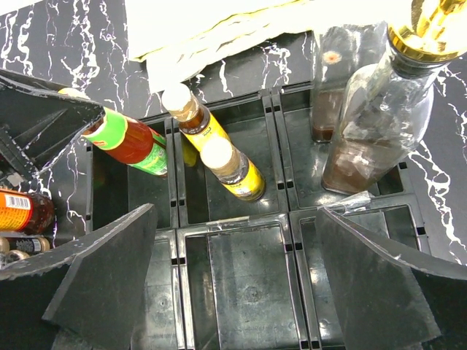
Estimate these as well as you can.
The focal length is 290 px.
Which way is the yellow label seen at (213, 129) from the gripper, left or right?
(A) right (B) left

B

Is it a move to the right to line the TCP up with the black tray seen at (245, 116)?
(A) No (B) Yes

B

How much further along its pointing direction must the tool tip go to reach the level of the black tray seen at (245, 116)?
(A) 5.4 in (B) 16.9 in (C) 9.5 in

C

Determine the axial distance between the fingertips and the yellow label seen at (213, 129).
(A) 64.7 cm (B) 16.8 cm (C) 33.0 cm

B

